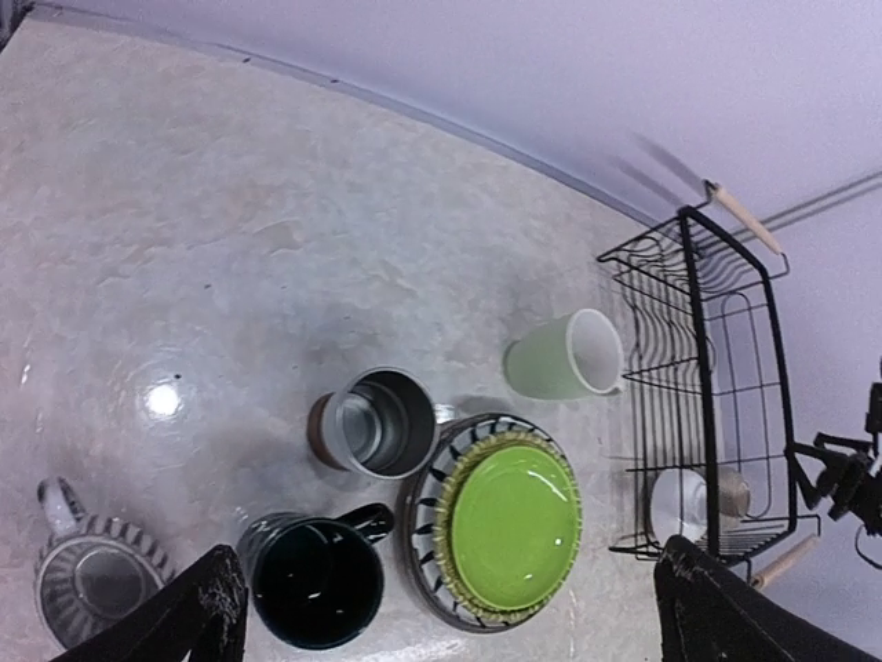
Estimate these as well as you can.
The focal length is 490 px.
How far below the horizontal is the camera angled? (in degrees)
53°.
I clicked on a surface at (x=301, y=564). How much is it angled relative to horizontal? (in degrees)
26°.
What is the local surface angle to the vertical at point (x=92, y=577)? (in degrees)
84°.
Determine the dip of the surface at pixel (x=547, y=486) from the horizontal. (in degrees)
12°.
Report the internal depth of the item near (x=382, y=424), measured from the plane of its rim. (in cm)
7.6 cm.
